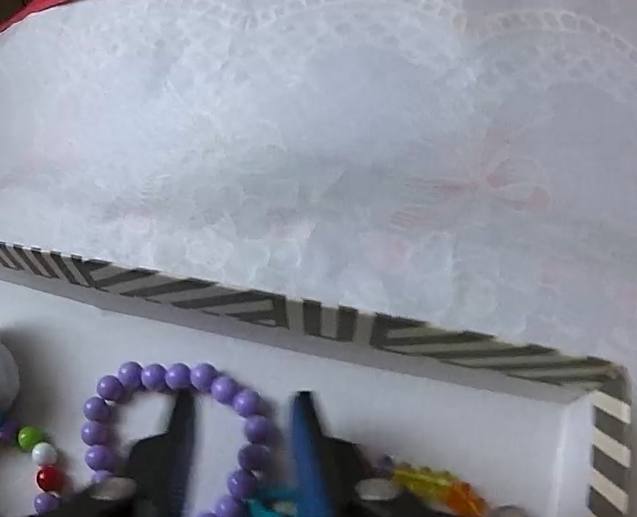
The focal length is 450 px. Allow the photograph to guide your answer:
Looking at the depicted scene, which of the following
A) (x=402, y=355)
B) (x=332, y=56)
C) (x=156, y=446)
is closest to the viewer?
(x=156, y=446)

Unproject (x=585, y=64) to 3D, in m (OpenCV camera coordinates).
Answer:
(0.127, -0.089, 0.167)

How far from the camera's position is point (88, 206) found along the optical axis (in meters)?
0.19

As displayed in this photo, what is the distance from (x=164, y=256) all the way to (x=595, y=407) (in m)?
0.17

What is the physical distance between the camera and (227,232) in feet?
0.58

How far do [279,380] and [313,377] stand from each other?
0.01 meters

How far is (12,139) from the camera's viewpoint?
212 mm

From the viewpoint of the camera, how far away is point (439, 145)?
17.1 cm

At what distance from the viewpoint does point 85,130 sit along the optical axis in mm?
201

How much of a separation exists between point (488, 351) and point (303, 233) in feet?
0.28

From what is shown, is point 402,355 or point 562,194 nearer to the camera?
point 402,355

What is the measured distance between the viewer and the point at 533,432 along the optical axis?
13.5cm

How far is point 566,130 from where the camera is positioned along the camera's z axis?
0.543 feet

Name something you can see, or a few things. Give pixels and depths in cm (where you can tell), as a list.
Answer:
- striped-rim box [605,439]: 10.9 cm
- purple bead bracelet [171,378]
- multicolour bead bracelet [42,453]

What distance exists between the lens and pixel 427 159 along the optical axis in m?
0.17

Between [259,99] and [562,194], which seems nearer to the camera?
[562,194]

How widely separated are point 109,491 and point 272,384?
0.265ft

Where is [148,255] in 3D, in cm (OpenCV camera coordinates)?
(-7.1, -0.2, 17.9)
